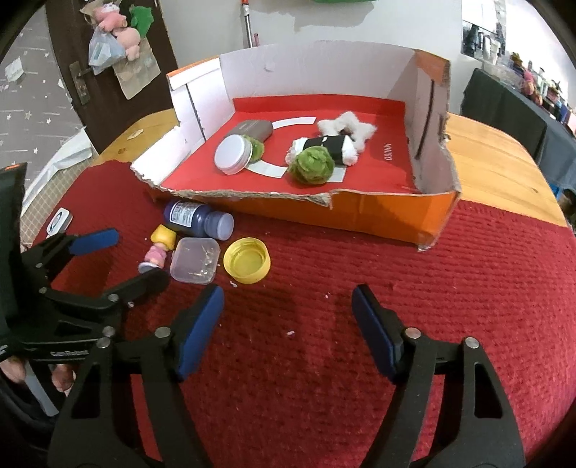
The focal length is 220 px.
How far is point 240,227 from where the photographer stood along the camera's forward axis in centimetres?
17.3

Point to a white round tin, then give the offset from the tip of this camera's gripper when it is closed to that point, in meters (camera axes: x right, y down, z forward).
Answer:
(232,154), offset (-0.051, -0.108, 0.067)

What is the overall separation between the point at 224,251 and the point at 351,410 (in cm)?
13.7

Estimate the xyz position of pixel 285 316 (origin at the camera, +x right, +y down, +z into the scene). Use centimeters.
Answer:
(0.0, 5.2, 12.5)

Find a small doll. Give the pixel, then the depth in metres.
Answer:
(160, 248), 0.153 metres

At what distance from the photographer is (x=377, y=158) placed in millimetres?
198

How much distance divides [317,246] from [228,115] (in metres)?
0.273

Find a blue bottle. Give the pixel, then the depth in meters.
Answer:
[196, 219], 0.154 meters

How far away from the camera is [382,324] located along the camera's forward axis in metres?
0.074

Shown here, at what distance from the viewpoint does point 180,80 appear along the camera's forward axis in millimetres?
201

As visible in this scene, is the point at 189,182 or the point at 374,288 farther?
the point at 189,182

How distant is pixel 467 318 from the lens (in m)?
0.099

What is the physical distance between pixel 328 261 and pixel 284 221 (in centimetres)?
4.8

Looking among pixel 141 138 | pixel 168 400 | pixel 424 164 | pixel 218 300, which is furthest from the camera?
pixel 141 138

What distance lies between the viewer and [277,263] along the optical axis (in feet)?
0.489

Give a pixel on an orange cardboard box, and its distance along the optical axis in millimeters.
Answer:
(378, 216), 115 millimeters

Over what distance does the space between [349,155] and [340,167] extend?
15 mm

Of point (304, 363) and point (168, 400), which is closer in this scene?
point (168, 400)

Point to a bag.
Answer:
(107,50)

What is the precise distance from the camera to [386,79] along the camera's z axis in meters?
0.209

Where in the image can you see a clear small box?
[194,265]

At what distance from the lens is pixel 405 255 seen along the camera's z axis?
0.447 feet

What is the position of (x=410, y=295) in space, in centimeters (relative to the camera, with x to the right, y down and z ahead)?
(7.9, 4.1, 11.9)
